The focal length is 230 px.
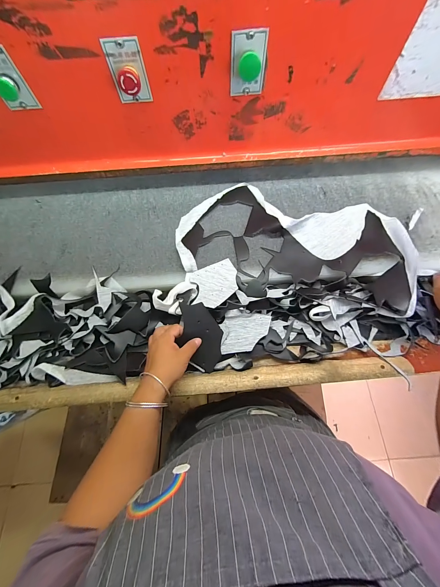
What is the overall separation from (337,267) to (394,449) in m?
1.28

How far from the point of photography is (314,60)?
0.42 meters

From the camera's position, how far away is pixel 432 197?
0.61 meters

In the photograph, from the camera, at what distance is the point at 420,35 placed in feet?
1.31

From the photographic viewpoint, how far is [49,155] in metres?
0.54

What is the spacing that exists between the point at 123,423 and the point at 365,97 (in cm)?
75.0

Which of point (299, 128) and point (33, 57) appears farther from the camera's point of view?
point (299, 128)

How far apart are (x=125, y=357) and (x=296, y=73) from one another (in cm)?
63.0

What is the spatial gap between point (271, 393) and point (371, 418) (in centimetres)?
107.0

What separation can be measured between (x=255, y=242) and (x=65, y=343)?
46.6 cm

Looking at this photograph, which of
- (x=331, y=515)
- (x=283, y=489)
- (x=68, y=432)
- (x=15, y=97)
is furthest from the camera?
(x=68, y=432)

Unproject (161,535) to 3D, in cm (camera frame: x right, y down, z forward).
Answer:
(-4.4, 18.2, 17.7)

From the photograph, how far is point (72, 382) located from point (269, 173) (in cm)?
66.8

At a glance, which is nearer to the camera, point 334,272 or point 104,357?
point 104,357

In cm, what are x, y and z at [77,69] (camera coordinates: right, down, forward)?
(-24.5, -38.7, 40.5)

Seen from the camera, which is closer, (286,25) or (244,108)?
(286,25)

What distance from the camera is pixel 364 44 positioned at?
404mm

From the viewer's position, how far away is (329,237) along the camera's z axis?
1.840 ft

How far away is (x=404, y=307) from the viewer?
0.45 meters

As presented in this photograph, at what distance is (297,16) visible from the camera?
367 millimetres

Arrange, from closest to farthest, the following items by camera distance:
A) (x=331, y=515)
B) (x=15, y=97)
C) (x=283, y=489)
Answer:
(x=331, y=515) → (x=283, y=489) → (x=15, y=97)

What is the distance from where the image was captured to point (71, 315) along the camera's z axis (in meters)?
0.52

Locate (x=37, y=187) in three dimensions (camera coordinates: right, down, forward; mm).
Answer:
(-474, -275, 608)
